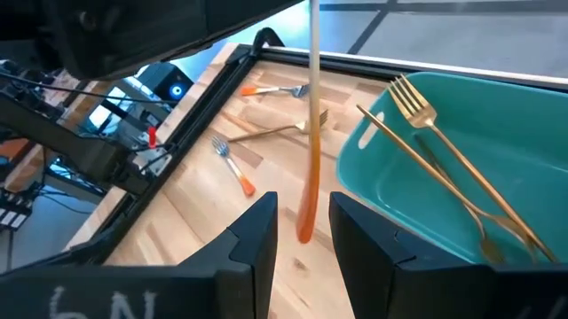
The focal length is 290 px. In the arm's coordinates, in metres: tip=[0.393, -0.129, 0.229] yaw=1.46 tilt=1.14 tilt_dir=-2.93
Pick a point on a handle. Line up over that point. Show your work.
Handle: pixel (477, 176)
Where the gripper would land: (436, 311)
Offset right in the image ≈ 0.072 m
Offset up in the image ≈ 0.096 m
Image right, in the arm's axes = (cos(yaw), sin(yaw)) = (cos(1.46), sin(1.46)) = (0.111, 0.994)
Image up, in the arm's axes = (-sin(yaw), cos(yaw)) = (-0.994, 0.111)
Move = offset right × image right + offset up × image up = 0.072 × (0.111, 0.994) + 0.096 × (-0.994, 0.111) = (-0.087, 0.082) m
Goal = tip + move = (0.393, -0.129) + (-0.087, 0.082) = (0.306, -0.047) m
Distance to move = √((-0.087)² + 0.082²) = 0.120 m
Lined up before moving (within 0.02 m)? 0.120 ≥ 0.02, so no
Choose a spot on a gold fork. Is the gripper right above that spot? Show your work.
Gold fork: pixel (303, 127)
Where the gripper would land: (436, 311)
Offset right in the image ≈ -0.111 m
Offset up in the image ≈ 0.273 m
Image right, in the arm's axes = (cos(yaw), sin(yaw)) = (cos(1.46), sin(1.46)) = (0.111, 0.994)
Image up, in the arm's axes = (-sin(yaw), cos(yaw)) = (-0.994, 0.111)
Move = offset right × image right + offset up × image up = -0.111 × (0.111, 0.994) + 0.273 × (-0.994, 0.111) = (-0.284, -0.080) m
Goal = tip + move = (0.393, -0.129) + (-0.284, -0.080) = (0.109, -0.209) m
Distance to move = √((-0.284)² + (-0.080)²) = 0.295 m
Lined up (within 0.02 m)? 0.295 ≥ 0.02, so no
